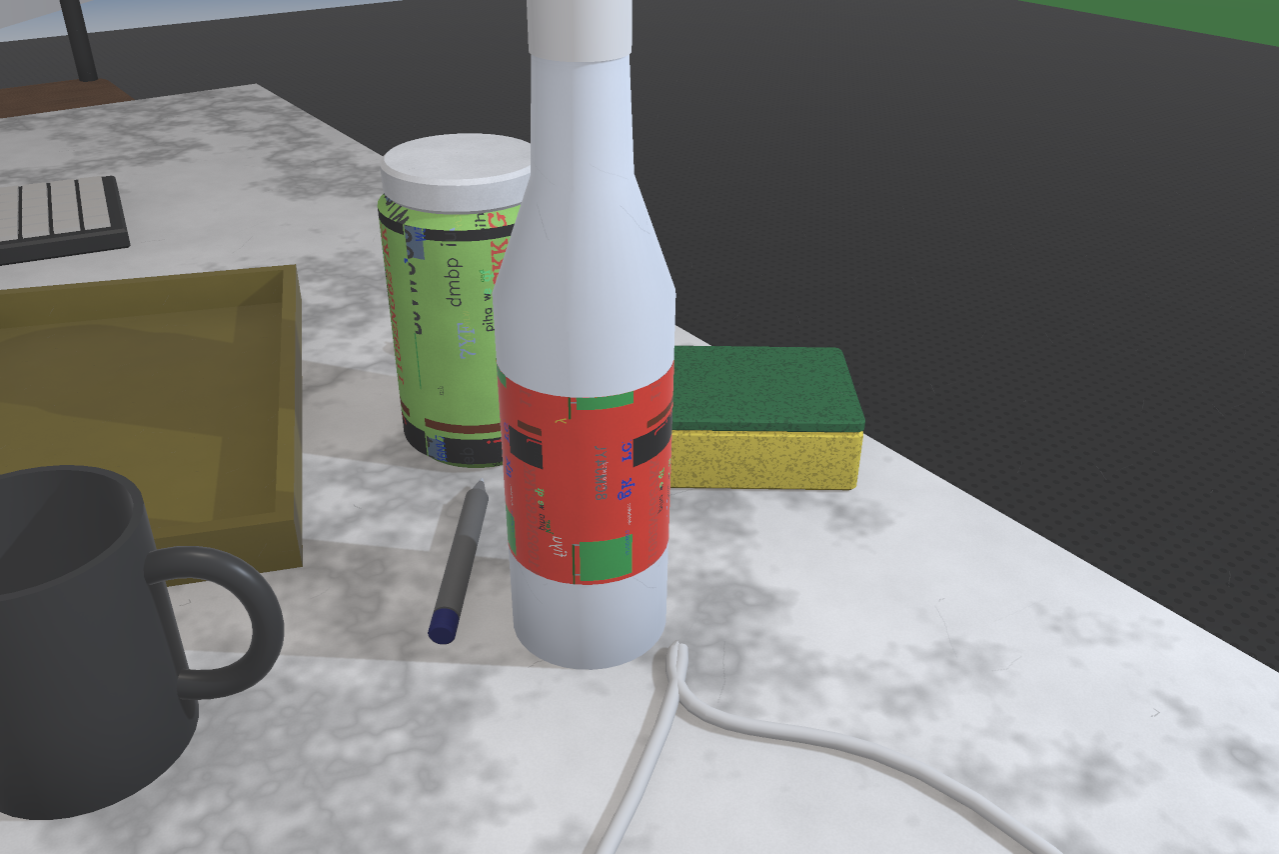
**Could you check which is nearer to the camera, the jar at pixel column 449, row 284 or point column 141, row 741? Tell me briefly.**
Point column 141, row 741, I think.

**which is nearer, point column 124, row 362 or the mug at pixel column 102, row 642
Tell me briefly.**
Should be the mug at pixel column 102, row 642.

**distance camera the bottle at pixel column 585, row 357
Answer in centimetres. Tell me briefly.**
33.4cm or so.

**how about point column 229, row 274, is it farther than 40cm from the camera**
yes

